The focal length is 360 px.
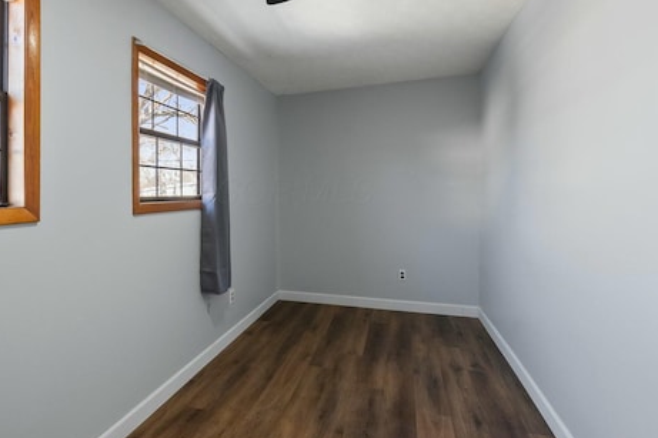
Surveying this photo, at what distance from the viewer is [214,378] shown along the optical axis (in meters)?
2.45

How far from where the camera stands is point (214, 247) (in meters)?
2.47

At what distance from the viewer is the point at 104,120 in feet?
5.31

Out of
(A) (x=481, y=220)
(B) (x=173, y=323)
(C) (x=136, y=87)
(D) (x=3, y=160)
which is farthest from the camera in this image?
(A) (x=481, y=220)

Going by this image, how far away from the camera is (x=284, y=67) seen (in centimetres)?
321

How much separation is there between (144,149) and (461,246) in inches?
123

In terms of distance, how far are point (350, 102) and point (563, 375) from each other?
302 cm

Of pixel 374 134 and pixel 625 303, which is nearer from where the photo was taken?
pixel 625 303

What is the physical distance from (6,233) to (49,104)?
1.79ft

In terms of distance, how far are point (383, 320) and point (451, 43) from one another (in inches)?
101

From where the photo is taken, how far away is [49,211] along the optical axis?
1347 millimetres

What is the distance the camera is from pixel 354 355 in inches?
115

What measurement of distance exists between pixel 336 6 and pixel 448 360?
8.67 ft

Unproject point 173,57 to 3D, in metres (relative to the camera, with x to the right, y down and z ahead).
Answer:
(-1.02, -1.05, 2.14)

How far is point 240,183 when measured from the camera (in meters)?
3.21

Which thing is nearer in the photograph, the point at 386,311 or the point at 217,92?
the point at 217,92

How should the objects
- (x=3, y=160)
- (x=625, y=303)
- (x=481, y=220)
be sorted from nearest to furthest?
(x=3, y=160)
(x=625, y=303)
(x=481, y=220)

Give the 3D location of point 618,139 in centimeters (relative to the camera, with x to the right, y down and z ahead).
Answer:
(104, -30, 144)

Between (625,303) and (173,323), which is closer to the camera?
(625,303)

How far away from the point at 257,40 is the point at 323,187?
6.17 feet

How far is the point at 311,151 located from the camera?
409 cm

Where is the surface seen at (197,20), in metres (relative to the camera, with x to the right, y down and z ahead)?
(-0.89, -1.33, 2.20)

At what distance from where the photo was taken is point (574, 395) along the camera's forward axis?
190 cm
